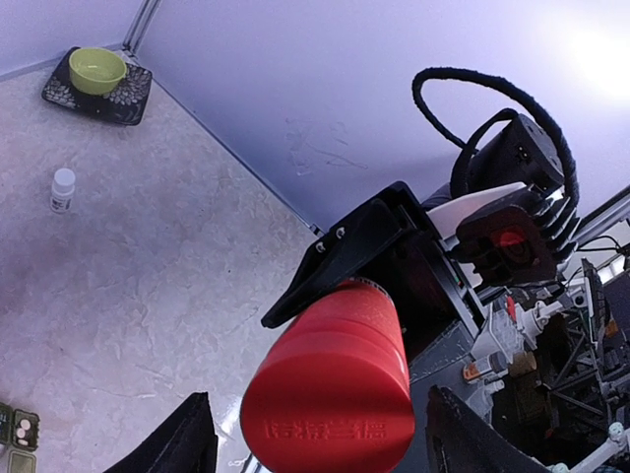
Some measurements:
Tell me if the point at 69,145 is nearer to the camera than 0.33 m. no
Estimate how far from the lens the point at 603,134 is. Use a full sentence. Relative to the camera, the point at 603,134 sits at a depth of 0.477 m.
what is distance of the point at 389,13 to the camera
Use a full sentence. The distance from the camera to the point at 389,13 comes out to 0.515 m.
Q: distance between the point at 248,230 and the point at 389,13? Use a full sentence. The straight-line distance between the point at 248,230 and the point at 389,13 is 0.460 m.
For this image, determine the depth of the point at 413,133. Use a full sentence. The camera is separated from the point at 413,133 by 0.623 m.
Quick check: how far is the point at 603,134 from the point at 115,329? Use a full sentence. Between the point at 603,134 and the point at 115,329, the distance is 0.847 m.
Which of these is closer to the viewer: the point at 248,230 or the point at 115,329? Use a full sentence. Between the point at 248,230 and the point at 115,329, the lens is nearest to the point at 115,329.
